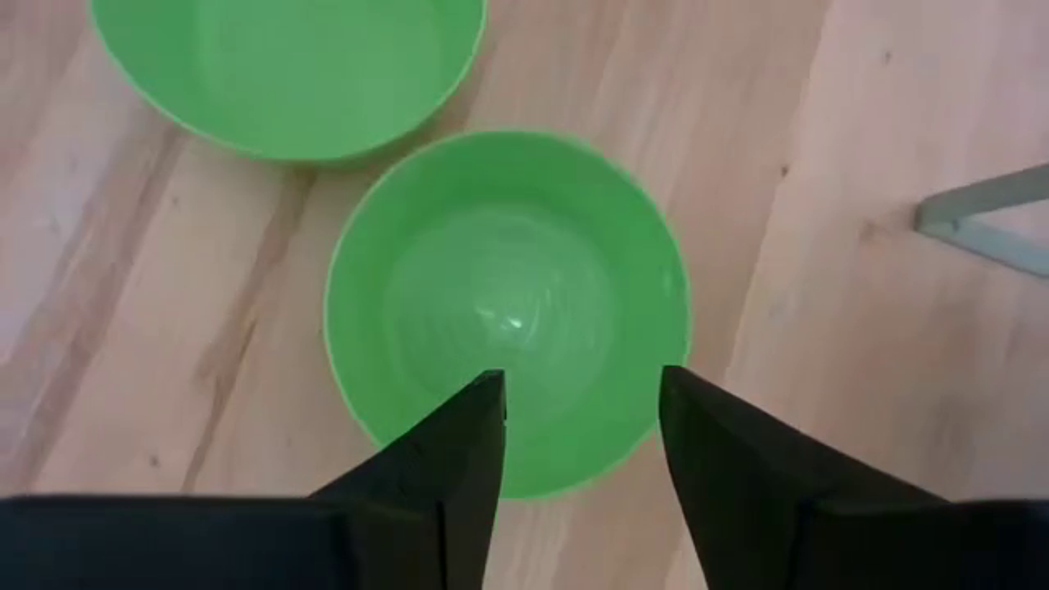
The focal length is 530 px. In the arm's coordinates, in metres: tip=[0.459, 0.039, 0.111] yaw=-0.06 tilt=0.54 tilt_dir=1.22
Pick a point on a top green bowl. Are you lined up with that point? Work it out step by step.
Top green bowl: pixel (300, 79)
Going straight down, the gripper lands at: (509, 385)
Offset right in the picture ≈ -0.084 m
Offset up in the picture ≈ 0.115 m
Picture right, in the arm's axes = (cos(yaw), sin(yaw)) = (cos(-0.06), sin(-0.06)) = (0.998, -0.060)
Picture up, in the arm's axes = (-sin(yaw), cos(yaw)) = (0.060, 0.998)
Move = offset right × picture right + offset up × picture up = -0.084 × (0.998, -0.060) + 0.115 × (0.060, 0.998) = (-0.077, 0.120) m
Target = tip + move = (0.459, 0.039) + (-0.077, 0.120) = (0.382, 0.159) m
Distance to move = √((-0.077)² + 0.120²) = 0.143 m
Lined up (within 0.02 m)? 0.143 ≥ 0.02, so no
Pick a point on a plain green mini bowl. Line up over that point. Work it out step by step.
Plain green mini bowl: pixel (508, 269)
Going straight down, the gripper lands at: (509, 385)
Offset right in the picture ≈ -0.003 m
Offset up in the picture ≈ 0.045 m
Picture right, in the arm's axes = (cos(yaw), sin(yaw)) = (cos(-0.06), sin(-0.06)) = (0.998, -0.060)
Picture up, in the arm's axes = (-sin(yaw), cos(yaw)) = (0.060, 0.998)
Move = offset right × picture right + offset up × picture up = -0.003 × (0.998, -0.060) + 0.045 × (0.060, 0.998) = (0.000, 0.045) m
Target = tip + move = (0.459, 0.039) + (0.000, 0.045) = (0.459, 0.084) m
Distance to move = √(0.000² + 0.045²) = 0.045 m
Lined up before the move (within 0.02 m)? 0.045 ≥ 0.02, so no
